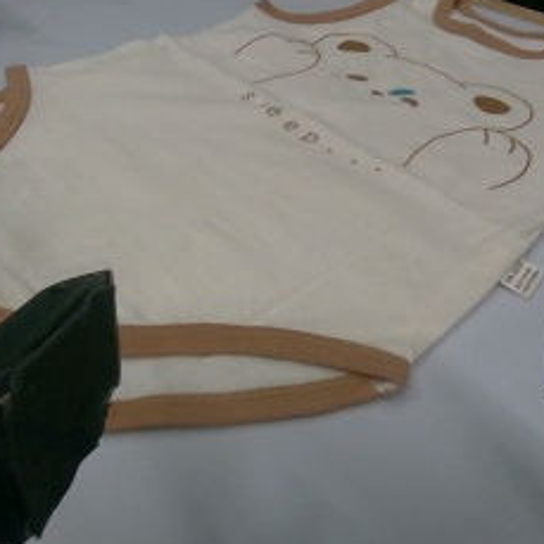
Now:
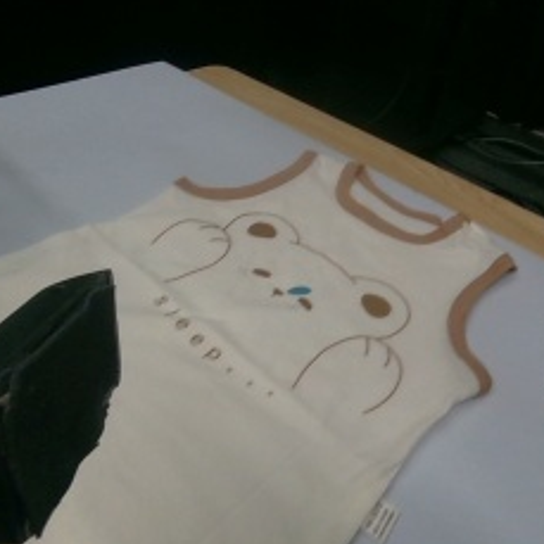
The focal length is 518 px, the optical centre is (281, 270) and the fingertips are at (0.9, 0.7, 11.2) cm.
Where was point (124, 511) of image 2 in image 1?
[220, 255]
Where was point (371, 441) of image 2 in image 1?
[503, 210]
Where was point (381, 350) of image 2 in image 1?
[503, 139]
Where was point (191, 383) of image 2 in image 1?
[287, 159]
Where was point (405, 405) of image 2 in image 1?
[538, 183]
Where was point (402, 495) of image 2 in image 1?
out of view
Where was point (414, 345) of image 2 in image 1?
[542, 136]
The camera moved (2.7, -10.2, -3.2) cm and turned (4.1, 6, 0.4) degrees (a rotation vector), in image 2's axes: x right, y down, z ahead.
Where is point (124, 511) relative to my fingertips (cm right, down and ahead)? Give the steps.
In image 1: (220, 255)
Lens distortion: small
Without the rotation = (220, 255) rotated by (-4.1, -6, -0.4) degrees = (164, 293)
Disparity in y = 293 - 511 = -218 px
Pixels from centre = 293 - 270 = 23 px
Depth = (focal length * move down - pixels from centre * move ahead) / disparity = (518 * (-10.2) - 23 * (-3.2)) / (-218) = (-5283.6 - (-73.6)) / (-218) = -5210 / (-218) = 23.9 cm
Right of the camera ≈ -7.3 cm
Down from the camera ≈ 11.3 cm
From the fingertips = (right, down, depth) - fingertips = (-7.3, 11.3, 23.9) - (0.9, 0.7, 11.2) = (-8.2, 10.6, 12.7) cm
Would the fingertips close on that exact spot? no
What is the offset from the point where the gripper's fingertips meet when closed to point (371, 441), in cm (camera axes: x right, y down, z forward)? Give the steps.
In image 1: (503, 210)
Lens distortion: small
Without the rotation = (503, 210) rotated by (-4.1, -6, -0.4) degrees = (440, 248)
Disparity in y = 248 - 441 = -193 px
Pixels from centre = 248 - 270 = -22 px
Depth = (focal length * move down - pixels from centre * move ahead) / disparity = (518 * (-10.2) - (-22) * (-3.2)) / (-193) = (-5283.6 - 70.4) / (-193) = -5354 / (-193) = 27.7 cm
Right of the camera = (x - centre x) * depth / focal length = (371 - 281) * 27.7 / 518 = 4.8 cm
Down from the camera = (y - centre y) * depth / focal length = (441 - 270) * 27.7 / 518 = 9.1 cm
From the fingertips = (right, down, depth) - fingertips = (4.8, 9.1, 27.7) - (0.9, 0.7, 11.2) = (3.9, 8.4, 16.5) cm
Would the fingertips close on that exact spot? no
